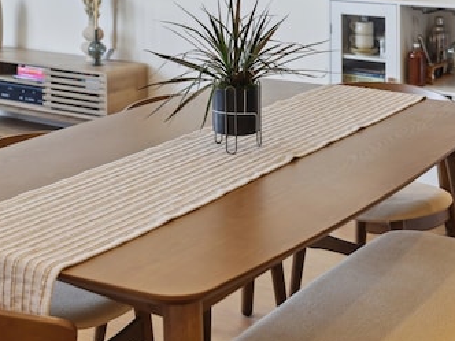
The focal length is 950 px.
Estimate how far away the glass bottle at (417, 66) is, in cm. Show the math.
Opposite edges: (416, 41), (416, 85)
Real size ≈ 17.3 cm
Size in the image = 85 - 41 = 44 px
Depth = focal length * real size / size in the image = 950 * 17.3 / 44 = 373.5 cm
